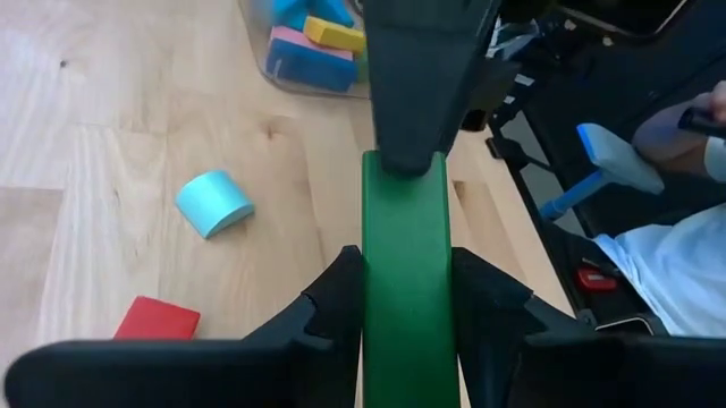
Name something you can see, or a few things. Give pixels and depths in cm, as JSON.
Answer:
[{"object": "bar", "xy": [405, 282], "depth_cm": 9.3}]

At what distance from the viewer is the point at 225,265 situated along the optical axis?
0.21 meters

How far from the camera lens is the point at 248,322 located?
0.20 m

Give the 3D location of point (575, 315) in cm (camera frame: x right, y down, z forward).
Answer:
(18.7, 9.7, 32.5)

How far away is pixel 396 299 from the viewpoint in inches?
3.61

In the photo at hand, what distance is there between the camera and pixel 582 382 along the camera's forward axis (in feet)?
0.15

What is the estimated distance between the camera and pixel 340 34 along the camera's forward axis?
32.5 cm

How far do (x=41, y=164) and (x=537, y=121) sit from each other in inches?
94.37

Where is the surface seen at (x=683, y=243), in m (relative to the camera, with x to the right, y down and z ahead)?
(0.563, 0.064, 0.644)

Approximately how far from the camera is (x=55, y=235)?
179 mm

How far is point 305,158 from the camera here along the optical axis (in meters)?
0.28

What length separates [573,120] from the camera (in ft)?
6.68

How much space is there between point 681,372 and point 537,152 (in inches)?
87.01

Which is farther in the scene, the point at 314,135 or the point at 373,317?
the point at 314,135

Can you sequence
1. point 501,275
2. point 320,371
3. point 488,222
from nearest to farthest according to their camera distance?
point 320,371 < point 501,275 < point 488,222

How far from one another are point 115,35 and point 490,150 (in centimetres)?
34.9

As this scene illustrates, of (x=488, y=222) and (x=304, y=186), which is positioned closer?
(x=304, y=186)

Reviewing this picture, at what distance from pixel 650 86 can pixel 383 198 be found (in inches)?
84.29
